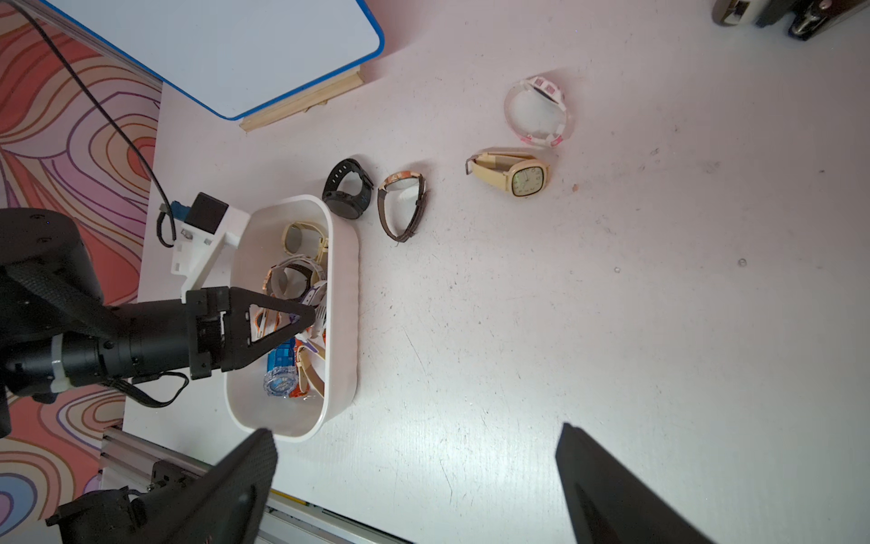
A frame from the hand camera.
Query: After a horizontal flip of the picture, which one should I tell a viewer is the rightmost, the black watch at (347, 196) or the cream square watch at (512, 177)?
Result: The black watch
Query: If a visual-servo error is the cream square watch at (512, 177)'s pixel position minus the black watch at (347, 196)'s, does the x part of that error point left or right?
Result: Right
